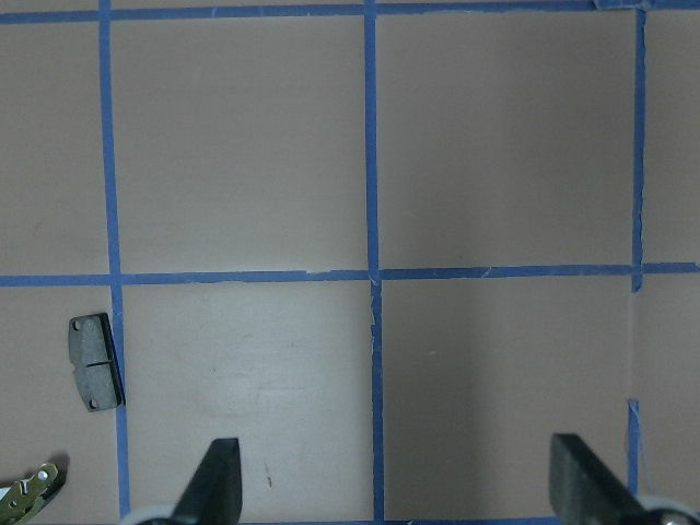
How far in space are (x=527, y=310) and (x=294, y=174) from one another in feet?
0.819

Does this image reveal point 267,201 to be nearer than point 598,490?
No

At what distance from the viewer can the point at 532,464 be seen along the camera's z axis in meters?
0.481

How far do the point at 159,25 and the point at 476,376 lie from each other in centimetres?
43.4

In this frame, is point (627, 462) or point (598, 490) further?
point (627, 462)

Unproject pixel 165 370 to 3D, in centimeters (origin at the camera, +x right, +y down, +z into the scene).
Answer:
(-17.6, 9.9, 47.6)

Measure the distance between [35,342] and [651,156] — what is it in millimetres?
596

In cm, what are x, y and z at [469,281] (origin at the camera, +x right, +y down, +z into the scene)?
(10.8, 1.6, 47.1)

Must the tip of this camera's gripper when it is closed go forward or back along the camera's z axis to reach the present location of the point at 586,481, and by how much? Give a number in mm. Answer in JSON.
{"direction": "back", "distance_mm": 38}

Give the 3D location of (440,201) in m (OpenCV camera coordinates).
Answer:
(0.080, -0.058, 0.466)

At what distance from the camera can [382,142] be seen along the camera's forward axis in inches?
18.25

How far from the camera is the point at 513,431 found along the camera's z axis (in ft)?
1.571

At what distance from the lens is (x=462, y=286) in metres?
0.471

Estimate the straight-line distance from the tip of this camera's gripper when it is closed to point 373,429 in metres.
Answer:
0.334

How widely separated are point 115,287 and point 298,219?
0.596 feet

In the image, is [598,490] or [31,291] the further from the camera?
[31,291]

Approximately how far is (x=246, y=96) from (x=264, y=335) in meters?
0.219

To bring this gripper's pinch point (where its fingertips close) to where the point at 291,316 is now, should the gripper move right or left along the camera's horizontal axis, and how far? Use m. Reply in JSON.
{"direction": "left", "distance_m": 0.070}

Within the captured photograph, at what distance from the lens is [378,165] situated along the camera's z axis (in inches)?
18.30

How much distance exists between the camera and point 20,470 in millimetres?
482

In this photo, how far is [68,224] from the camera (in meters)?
0.468

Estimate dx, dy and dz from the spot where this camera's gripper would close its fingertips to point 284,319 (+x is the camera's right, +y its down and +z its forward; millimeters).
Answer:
(-76, -6, 313)

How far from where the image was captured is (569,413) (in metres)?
0.478

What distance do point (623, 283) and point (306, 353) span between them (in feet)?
0.990

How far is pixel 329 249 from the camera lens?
469 mm
